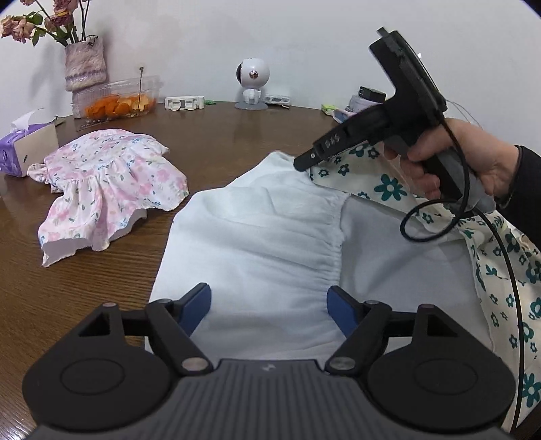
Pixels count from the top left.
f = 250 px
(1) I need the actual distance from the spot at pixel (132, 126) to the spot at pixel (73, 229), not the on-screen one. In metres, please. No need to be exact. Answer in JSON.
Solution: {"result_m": 0.37}
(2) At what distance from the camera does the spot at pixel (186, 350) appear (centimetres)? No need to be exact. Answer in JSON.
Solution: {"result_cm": 6}
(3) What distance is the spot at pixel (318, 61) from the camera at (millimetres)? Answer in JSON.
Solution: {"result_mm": 569}
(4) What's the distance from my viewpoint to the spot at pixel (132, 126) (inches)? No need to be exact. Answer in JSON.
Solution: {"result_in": 17}
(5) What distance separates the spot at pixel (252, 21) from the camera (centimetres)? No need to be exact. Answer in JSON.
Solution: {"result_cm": 49}
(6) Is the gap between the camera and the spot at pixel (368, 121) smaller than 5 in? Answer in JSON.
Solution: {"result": false}
